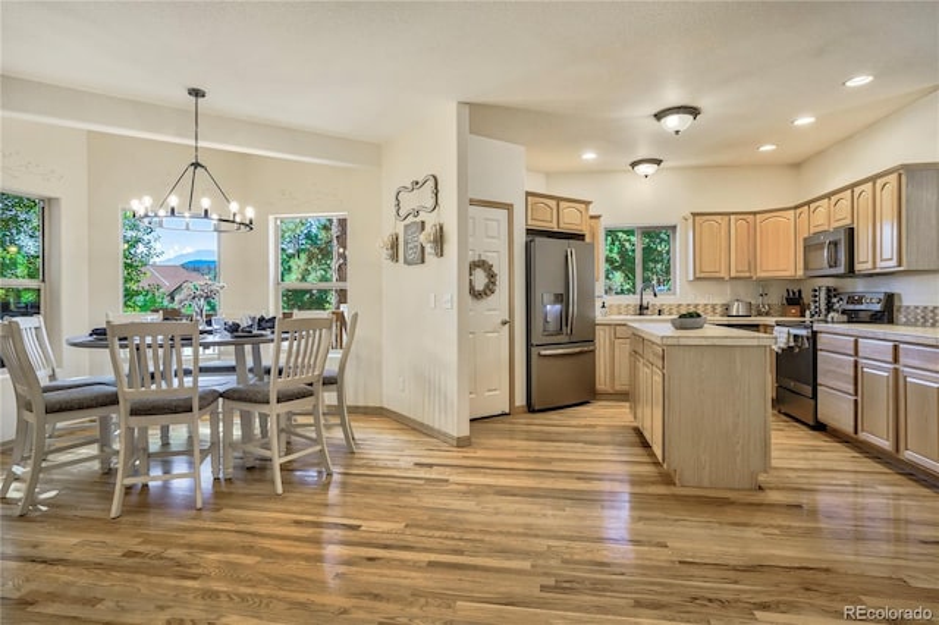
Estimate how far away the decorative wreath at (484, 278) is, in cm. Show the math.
Opposite edges: (481, 258), (481, 300)
True span ≈ 39.7 cm
Span in the image = 300 − 258 = 42 px
Focal length ≈ 500 px
Distance from the camera = focal length × true span / span in the image = 500 × 39.7 / 42 = 472.6 cm
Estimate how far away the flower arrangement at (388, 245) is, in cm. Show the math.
Opposite edges: (390, 232), (390, 262)
True span ≈ 28.1 cm
Span in the image = 262 − 232 = 30 px
Distance from the camera = focal length × true span / span in the image = 500 × 28.1 / 30 = 468.3 cm
